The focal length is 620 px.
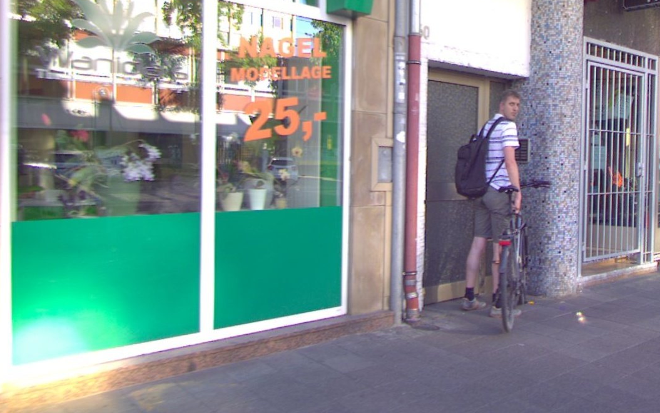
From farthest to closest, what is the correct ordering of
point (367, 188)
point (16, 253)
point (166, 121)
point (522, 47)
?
point (166, 121), point (522, 47), point (367, 188), point (16, 253)

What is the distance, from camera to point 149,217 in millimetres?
4019

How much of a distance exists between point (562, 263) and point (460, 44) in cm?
240

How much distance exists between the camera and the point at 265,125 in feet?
17.4

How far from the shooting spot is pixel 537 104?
619cm

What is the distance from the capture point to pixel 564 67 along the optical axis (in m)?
6.01

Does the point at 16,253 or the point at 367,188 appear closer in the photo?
the point at 16,253

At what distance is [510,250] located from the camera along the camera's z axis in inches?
205

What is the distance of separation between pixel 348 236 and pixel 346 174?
47 centimetres

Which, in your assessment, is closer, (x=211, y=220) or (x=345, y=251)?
(x=211, y=220)

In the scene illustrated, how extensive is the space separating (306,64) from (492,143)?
6.20 ft

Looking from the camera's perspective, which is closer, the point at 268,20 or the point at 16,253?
the point at 16,253

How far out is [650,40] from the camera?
7197 millimetres

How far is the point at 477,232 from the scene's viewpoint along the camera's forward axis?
18.1 ft

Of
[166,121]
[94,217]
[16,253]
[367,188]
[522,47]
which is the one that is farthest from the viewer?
[166,121]

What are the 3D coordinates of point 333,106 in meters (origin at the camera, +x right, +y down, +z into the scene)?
(0.04, -0.78, 5.00)

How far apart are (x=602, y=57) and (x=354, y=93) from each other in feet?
11.1

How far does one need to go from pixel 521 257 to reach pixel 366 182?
1.59 m

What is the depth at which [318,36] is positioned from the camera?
472cm

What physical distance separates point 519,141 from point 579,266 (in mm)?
1785

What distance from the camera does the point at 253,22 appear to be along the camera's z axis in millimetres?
6486

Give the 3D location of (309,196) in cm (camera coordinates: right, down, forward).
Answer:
(-16, -9, 523)

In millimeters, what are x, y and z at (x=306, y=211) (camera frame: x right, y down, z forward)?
(-166, 31, 4726)
